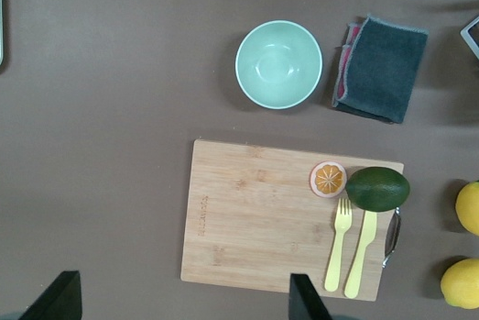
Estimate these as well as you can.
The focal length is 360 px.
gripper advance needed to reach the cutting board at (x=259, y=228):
39.7 cm
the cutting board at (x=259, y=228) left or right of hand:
right
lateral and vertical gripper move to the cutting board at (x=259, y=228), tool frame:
9.1 cm to the right; 10.9 cm down
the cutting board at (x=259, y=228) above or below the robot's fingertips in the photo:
above
